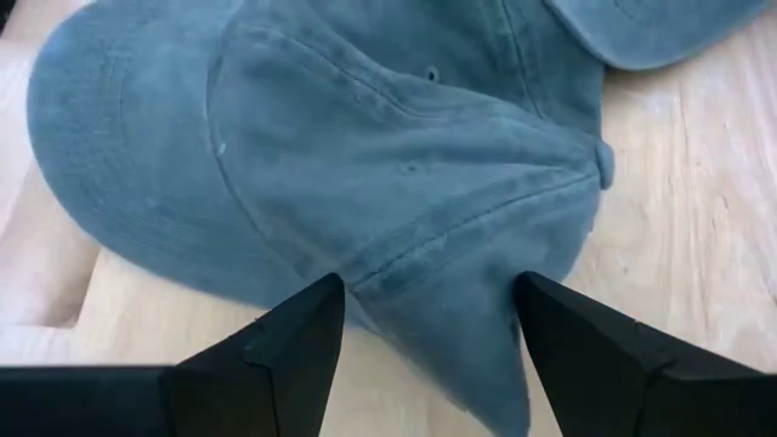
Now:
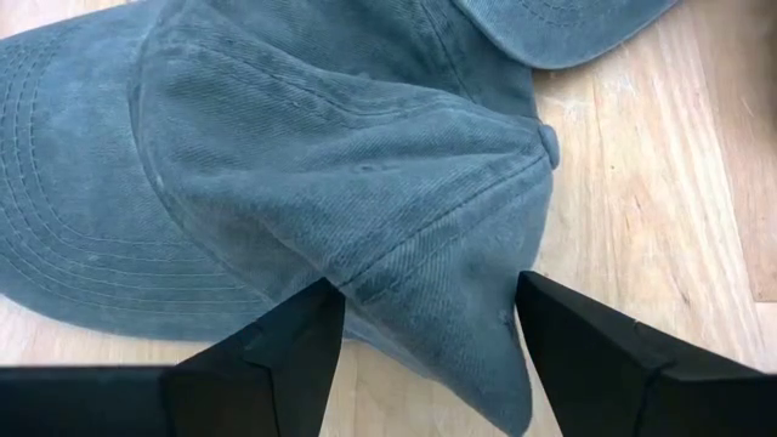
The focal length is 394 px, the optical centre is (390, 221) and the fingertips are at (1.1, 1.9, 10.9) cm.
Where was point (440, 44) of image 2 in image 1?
[514, 45]
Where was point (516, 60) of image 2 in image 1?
[600, 59]
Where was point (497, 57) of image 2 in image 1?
[573, 61]
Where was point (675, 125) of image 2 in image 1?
[770, 126]
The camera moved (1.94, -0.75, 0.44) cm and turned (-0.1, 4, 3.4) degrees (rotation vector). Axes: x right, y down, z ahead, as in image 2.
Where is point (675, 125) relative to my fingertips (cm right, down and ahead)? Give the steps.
Match in image 1: (770, 126)
Lens distortion: small
With the camera's turn undone = (770, 126) rotated by (0.1, -4, -3.4) degrees = (715, 111)
Parallax in x = 715 − 675 = 40 px
Pixels from centre = 715 − 390 = 325 px
Depth = (focal length × move right − pixels from centre × move ahead) ÷ parallax = (394 × 1.94 − 325 × 0.44) ÷ 40 = (764.36 − 143) ÷ 40 = 621.36 ÷ 40 = 15.5 cm
Right of the camera ≈ 11.4 cm
Down from the camera ≈ -3.8 cm
Offset = (right, down, depth) − fingertips = (11.4, -3.8, 15.5) − (1.1, 1.9, 10.9) = (10.3, -5.7, 4.6) cm
Between the fingers? no
